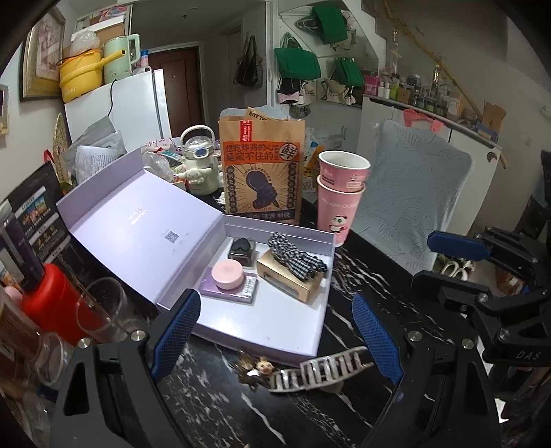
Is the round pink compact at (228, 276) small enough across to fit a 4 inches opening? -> Yes.
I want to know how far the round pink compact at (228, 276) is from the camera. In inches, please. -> 12.3
